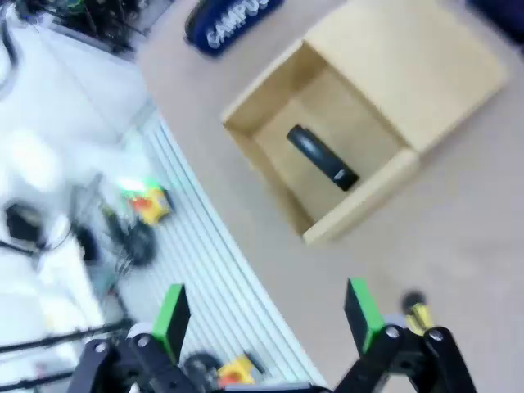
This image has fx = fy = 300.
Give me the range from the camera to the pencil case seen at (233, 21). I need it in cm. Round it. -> Approx. 51 centimeters
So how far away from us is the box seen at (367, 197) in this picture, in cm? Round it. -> Approx. 34 centimeters
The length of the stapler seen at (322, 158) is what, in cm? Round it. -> Approx. 12 centimeters
